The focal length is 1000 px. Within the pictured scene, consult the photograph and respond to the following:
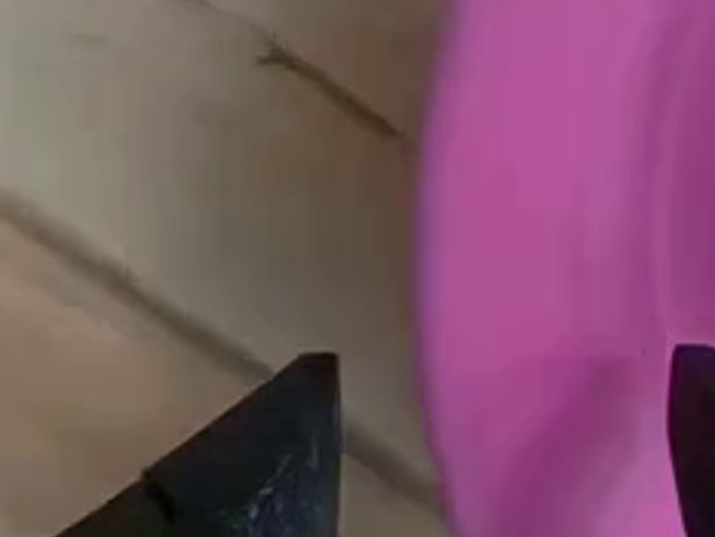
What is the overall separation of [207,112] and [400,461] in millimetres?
50

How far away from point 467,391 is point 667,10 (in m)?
0.046

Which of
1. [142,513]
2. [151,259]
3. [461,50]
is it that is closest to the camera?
[142,513]

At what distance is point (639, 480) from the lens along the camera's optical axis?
0.403 feet

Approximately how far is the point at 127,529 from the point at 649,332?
7.2 centimetres

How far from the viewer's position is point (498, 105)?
10.2cm

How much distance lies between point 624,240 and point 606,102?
17 mm

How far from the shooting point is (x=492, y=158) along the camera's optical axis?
10.3 cm

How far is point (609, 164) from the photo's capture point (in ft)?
0.359

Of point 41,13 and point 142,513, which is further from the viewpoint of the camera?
point 41,13

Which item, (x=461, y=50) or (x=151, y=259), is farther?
(x=151, y=259)

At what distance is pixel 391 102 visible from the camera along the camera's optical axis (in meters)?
0.110

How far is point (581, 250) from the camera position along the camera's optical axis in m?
0.111

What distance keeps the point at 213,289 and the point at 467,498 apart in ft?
0.125

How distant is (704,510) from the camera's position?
0.306 feet

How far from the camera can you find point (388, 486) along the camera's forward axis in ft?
0.424

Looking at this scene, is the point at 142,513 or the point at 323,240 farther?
the point at 323,240

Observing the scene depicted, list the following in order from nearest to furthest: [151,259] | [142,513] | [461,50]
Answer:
[142,513] → [461,50] → [151,259]

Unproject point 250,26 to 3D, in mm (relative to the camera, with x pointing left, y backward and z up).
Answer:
(11, -107, 26)

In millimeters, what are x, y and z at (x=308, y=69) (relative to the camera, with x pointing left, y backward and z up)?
(5, -109, 22)

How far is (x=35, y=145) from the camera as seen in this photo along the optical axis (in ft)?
0.373

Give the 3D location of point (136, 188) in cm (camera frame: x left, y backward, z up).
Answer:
(2.5, -11.5, 0.9)

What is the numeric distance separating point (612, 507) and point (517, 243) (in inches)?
1.48
